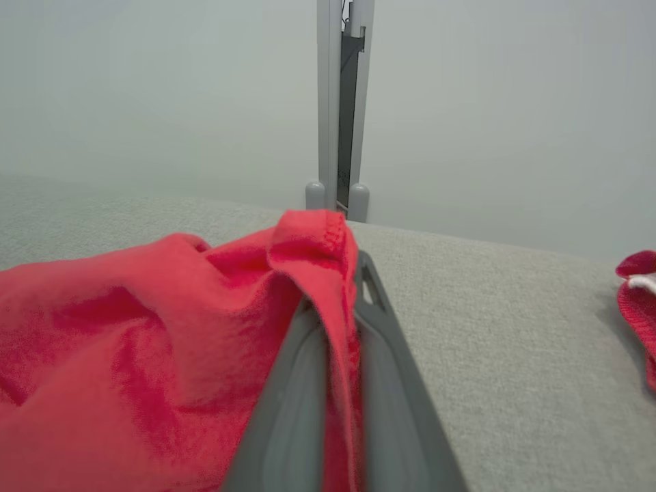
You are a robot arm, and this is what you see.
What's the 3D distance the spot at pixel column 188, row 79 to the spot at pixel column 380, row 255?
0.536 m
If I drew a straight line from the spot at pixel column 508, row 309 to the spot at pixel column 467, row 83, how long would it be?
0.429 m
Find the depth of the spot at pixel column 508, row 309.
0.222 m
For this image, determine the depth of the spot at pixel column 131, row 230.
0.292 m
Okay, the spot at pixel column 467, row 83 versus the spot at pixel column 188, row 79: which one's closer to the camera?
the spot at pixel column 467, row 83
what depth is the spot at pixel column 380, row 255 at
0.274 m
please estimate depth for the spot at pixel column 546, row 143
0.533 m
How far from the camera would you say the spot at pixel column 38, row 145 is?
0.776 m
